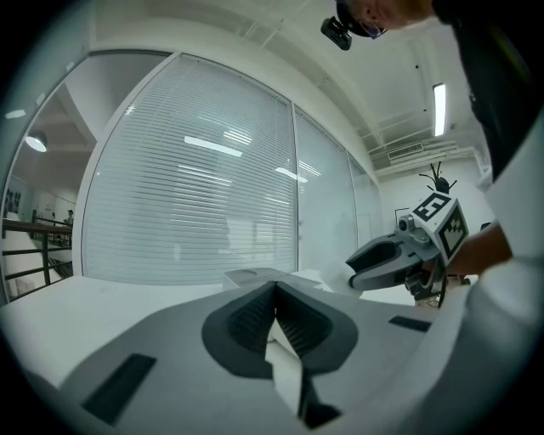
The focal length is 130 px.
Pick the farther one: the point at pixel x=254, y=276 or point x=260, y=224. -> point x=260, y=224
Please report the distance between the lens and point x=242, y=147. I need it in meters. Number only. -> 0.663
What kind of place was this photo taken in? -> An indoor, office-like room with glass partitions
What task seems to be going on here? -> Someone working with two hand-held grippers; the exact task is unclear
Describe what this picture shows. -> A fisheye view from a gripper with black-tipped jaws shows a white surface, glass panels with closed blinds, and a person at the right near a second gripper with black-and-white square markers.
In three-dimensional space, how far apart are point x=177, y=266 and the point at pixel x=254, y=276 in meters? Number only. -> 0.331
